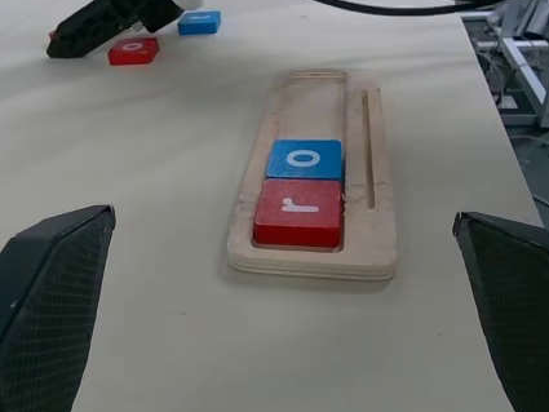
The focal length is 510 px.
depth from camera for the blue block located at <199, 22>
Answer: 37.3 centimeters from the camera.
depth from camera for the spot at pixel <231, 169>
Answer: 23.5 centimeters from the camera.
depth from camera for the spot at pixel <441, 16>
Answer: 37.1 centimeters from the camera.
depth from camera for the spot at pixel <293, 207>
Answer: 19.2 centimeters from the camera.
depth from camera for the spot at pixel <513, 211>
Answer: 20.2 centimeters from the camera.
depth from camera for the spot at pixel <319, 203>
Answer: 19.3 centimeters from the camera.
